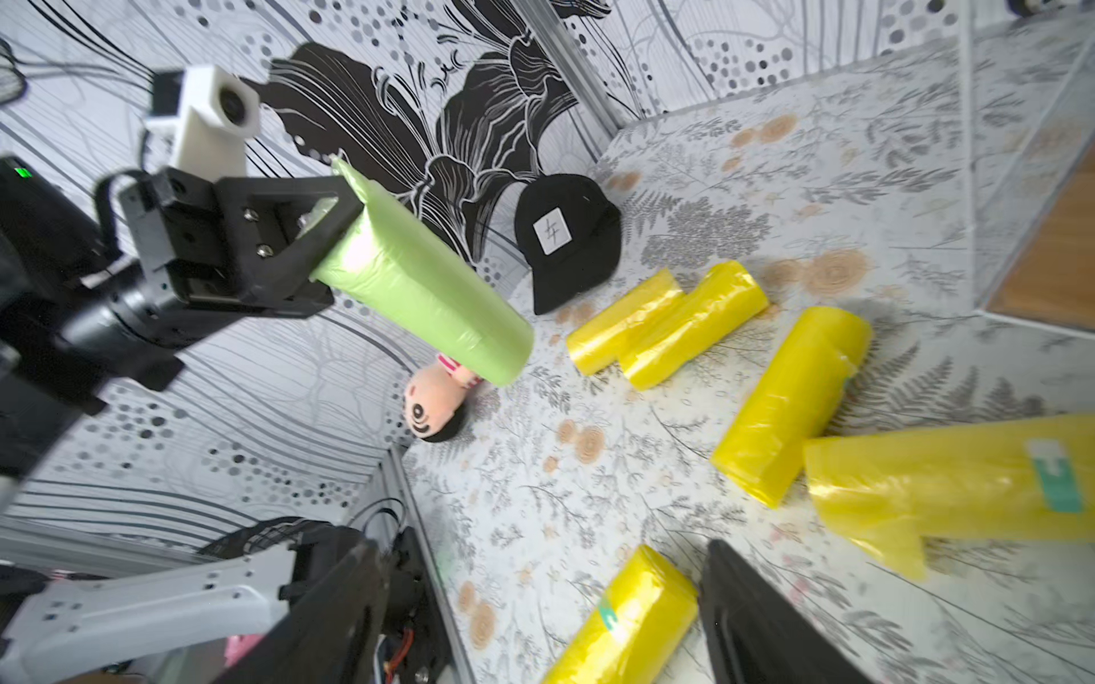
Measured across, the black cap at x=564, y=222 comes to 0.16 m.
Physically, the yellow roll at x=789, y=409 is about 0.13 m in length.
